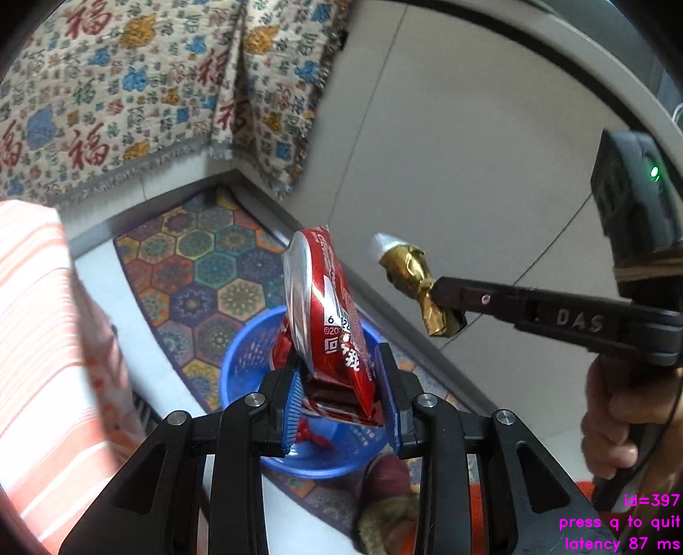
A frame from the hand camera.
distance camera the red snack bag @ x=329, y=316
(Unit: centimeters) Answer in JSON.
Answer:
{"answer_cm": 8.6}
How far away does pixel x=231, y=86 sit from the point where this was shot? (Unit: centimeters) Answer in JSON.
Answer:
{"answer_cm": 51.0}
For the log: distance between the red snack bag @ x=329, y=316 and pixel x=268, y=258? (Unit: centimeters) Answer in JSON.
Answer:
{"answer_cm": 72.4}
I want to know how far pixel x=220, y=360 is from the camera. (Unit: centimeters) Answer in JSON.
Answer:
{"answer_cm": 54.4}
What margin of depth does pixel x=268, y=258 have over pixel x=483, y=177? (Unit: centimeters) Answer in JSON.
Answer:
{"answer_cm": 40.7}
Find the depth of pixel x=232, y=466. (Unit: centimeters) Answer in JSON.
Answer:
{"answer_cm": 4.8}
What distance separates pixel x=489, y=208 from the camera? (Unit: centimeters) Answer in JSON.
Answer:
{"answer_cm": 38.5}
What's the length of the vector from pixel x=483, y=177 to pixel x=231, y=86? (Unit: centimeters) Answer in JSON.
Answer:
{"answer_cm": 64.6}
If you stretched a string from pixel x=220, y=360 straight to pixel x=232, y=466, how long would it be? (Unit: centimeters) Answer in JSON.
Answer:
{"answer_cm": 57.1}
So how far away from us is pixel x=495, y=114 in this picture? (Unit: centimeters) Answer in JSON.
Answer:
{"answer_cm": 29.6}
